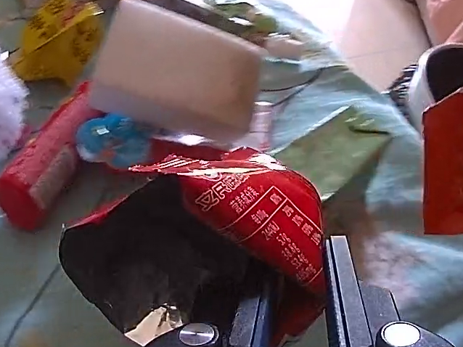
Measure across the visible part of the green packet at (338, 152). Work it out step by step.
Physical size ≈ 3.2 cm
Edges: (317, 126), (357, 175)
Size in the image = √((357 − 317)² + (175 − 126)²) = 63 px
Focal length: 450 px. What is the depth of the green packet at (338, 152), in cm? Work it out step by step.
Distance from the camera = focal length × physical size ÷ size in the image = 450 × 3.2 ÷ 63 = 22.9 cm
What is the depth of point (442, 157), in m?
0.173
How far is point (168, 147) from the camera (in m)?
0.210
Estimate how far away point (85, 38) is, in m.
0.255
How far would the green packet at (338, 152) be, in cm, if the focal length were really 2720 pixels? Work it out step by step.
Distance from the camera = focal length × physical size ÷ size in the image = 2720 × 3.2 ÷ 63 = 138.2 cm
